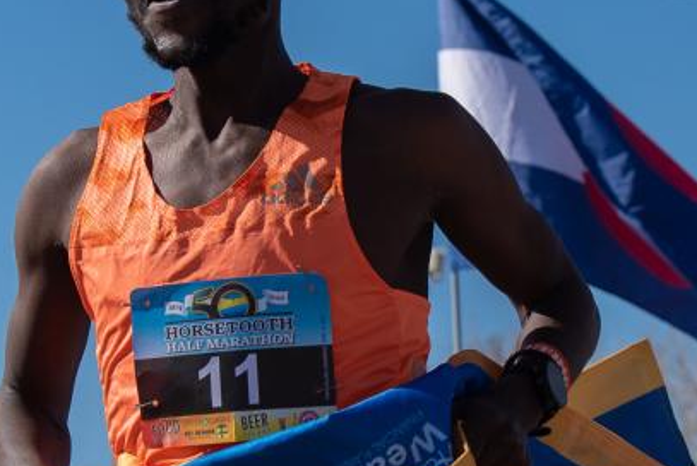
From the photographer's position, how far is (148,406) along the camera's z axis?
3367 mm

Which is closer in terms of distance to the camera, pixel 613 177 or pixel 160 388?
pixel 160 388

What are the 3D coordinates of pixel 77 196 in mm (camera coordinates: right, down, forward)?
(-407, -55, 3579)

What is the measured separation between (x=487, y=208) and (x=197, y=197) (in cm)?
43

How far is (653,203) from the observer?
10.9 m

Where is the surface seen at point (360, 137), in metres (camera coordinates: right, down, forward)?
(0.02, -0.14, 3.42)

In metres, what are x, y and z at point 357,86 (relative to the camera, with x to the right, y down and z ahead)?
(0.01, -0.22, 3.50)

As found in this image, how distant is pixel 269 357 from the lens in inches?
130

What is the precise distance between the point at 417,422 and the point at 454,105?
494mm

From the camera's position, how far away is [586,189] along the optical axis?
35.5 feet

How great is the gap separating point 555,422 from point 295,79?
88 cm

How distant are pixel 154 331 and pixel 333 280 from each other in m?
0.27

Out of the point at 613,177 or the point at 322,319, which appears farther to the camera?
the point at 613,177

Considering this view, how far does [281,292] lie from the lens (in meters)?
3.30

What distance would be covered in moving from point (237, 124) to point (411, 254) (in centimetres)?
32

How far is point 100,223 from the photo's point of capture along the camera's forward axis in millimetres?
3480

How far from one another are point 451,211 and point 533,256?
0.17m

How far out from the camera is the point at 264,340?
3.31 m

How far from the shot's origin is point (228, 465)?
10.6 ft

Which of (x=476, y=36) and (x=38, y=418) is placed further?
(x=476, y=36)

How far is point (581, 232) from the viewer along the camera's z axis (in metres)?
10.8
